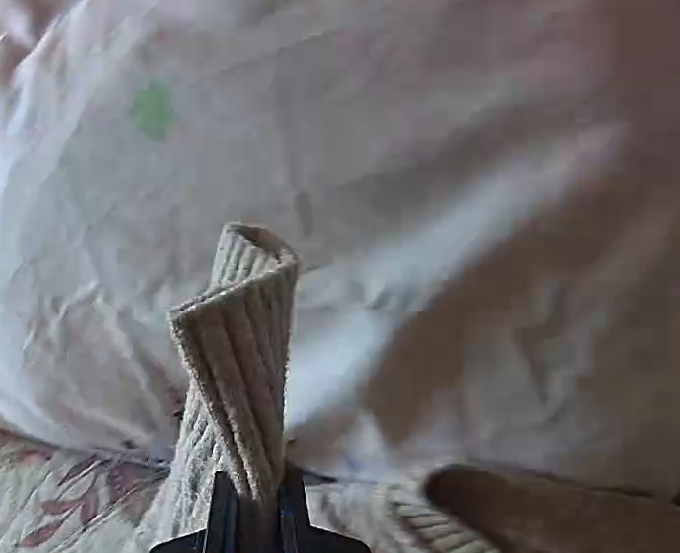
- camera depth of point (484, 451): 20.7 cm.
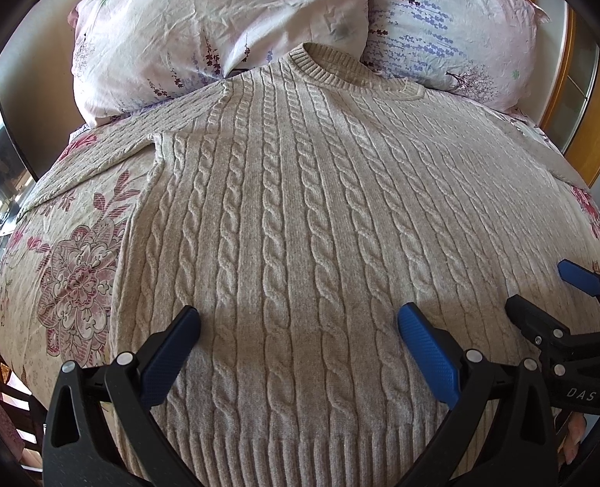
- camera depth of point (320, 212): 14.0 cm.
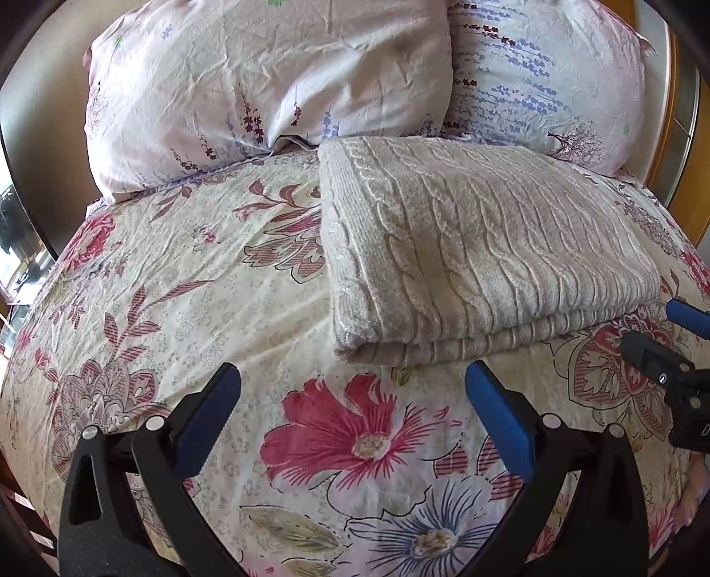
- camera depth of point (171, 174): 26.8 cm.
